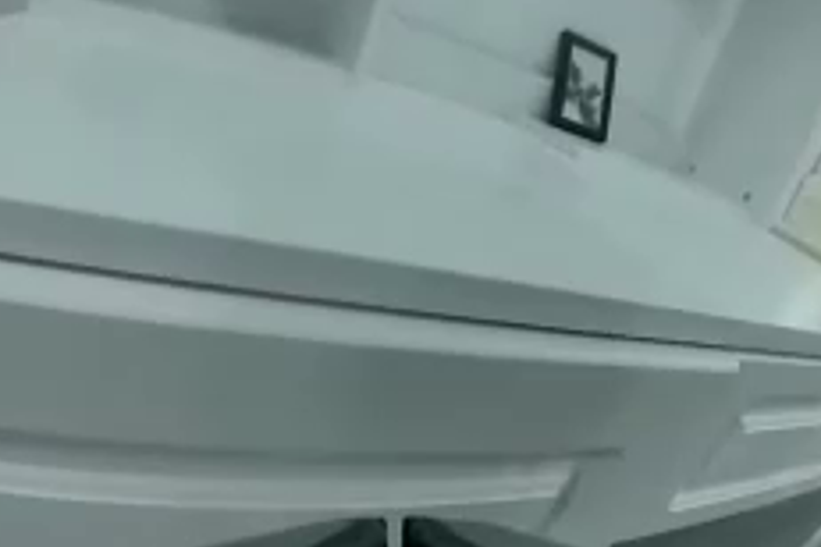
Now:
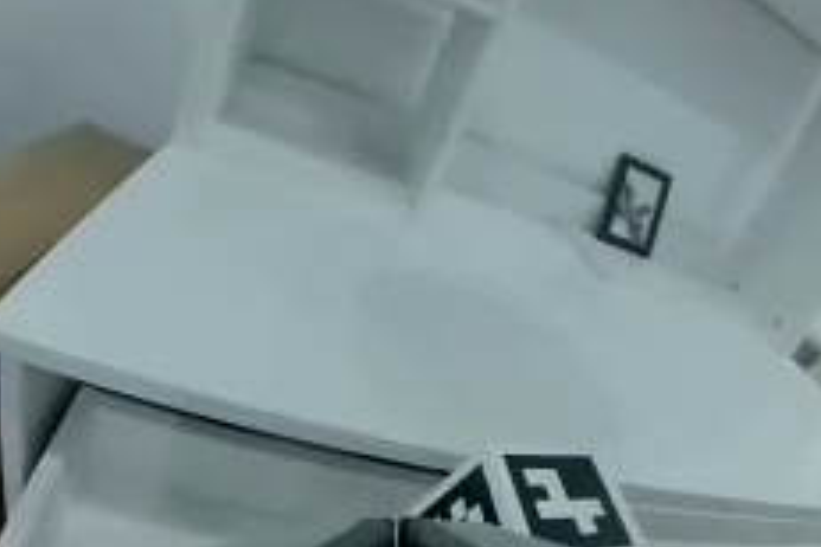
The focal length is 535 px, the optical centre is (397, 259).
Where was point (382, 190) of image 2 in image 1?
[302, 63]
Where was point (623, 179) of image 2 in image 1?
[568, 59]
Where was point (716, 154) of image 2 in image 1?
[659, 29]
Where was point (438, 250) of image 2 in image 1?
[393, 110]
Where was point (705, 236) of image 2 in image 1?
[655, 118]
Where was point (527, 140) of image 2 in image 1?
[460, 19]
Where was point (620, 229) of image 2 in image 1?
[571, 112]
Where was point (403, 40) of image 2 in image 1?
out of view
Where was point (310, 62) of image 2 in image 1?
out of view
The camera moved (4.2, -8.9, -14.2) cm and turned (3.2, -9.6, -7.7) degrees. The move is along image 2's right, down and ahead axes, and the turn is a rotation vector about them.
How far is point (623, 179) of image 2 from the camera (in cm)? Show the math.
In image 1: (568, 59)
Lens distortion: too large to triangulate
Estimated depth ≈ 92.1 cm
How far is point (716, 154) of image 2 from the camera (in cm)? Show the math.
In image 1: (659, 29)
Lens distortion: too large to triangulate
Estimated depth ≈ 93.5 cm
